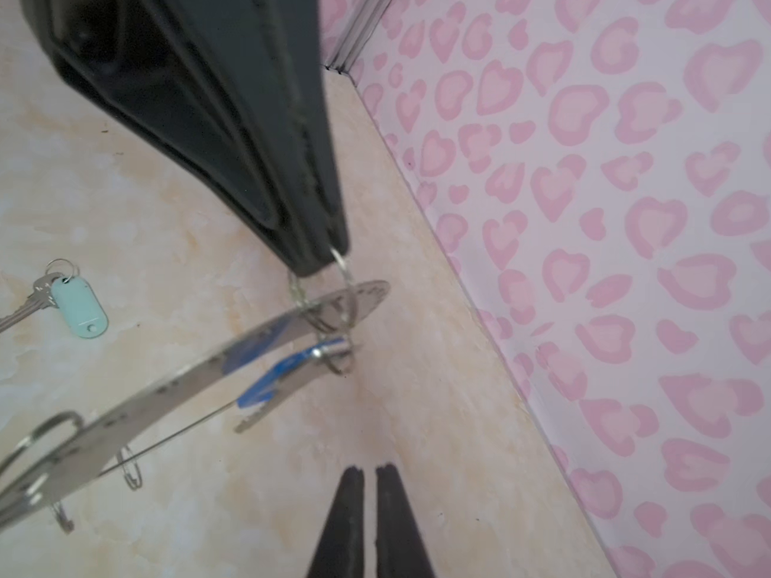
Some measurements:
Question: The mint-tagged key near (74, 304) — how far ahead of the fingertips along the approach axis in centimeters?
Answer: around 17.8 centimetres

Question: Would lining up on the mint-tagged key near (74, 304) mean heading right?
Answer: no

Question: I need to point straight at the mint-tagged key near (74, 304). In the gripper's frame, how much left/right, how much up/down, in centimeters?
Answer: 21.3 centimetres left; 6.5 centimetres down

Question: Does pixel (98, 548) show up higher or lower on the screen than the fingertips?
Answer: lower

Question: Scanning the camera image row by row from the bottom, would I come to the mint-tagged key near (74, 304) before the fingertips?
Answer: no

